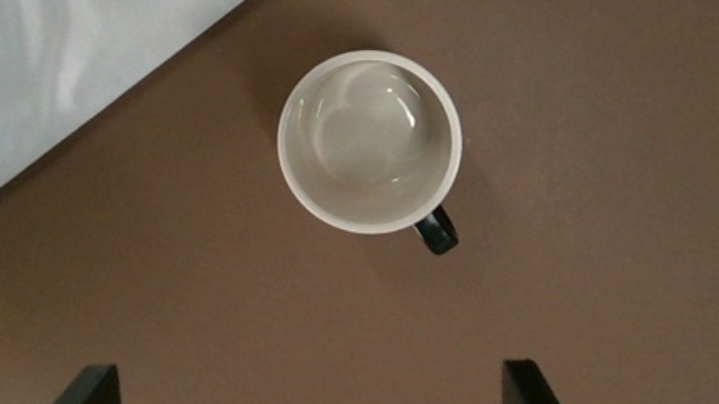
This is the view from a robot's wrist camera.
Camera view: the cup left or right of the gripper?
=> right
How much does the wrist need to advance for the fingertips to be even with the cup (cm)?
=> 25.6
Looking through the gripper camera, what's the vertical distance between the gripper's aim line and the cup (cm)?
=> up: 3.3
